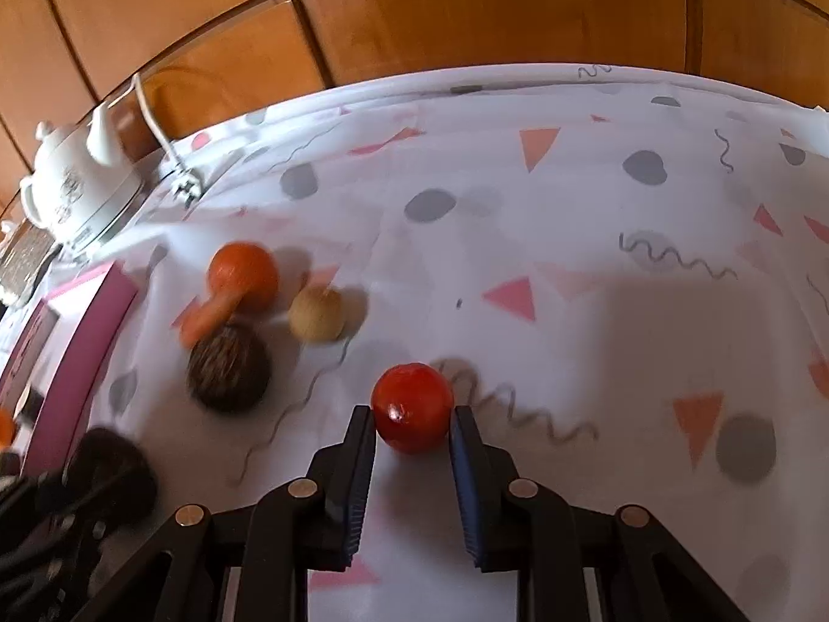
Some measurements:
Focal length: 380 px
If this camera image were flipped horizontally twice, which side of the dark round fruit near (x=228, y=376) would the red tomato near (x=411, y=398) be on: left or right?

right

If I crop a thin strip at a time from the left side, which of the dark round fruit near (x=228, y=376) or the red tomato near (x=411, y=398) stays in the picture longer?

the red tomato

